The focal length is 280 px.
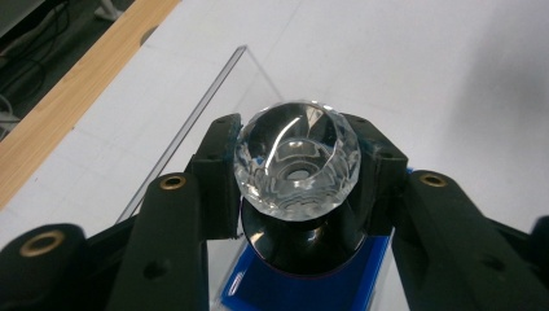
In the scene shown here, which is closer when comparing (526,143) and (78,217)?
(526,143)

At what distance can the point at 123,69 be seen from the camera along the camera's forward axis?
30.9 cm

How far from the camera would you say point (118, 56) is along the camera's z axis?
34.7 centimetres

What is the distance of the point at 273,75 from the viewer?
27.2cm

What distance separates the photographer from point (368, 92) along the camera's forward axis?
246mm

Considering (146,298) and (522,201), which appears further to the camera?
(522,201)

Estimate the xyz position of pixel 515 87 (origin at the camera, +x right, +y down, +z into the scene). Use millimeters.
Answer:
(196, -56, 227)

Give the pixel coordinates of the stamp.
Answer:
[297, 162]

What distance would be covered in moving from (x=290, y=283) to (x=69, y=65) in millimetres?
1671

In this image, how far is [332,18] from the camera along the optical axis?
29.5cm

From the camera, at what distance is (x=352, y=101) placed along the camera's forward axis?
0.245 metres

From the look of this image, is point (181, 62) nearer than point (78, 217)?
No

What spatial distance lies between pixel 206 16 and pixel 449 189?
1.094 ft

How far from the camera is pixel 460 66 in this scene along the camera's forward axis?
0.244 meters

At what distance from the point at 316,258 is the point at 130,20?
0.415 m

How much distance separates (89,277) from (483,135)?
255 mm

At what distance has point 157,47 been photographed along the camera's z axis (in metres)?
0.317

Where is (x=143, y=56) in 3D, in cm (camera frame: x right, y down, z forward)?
(-14.8, -11.2, 31.3)
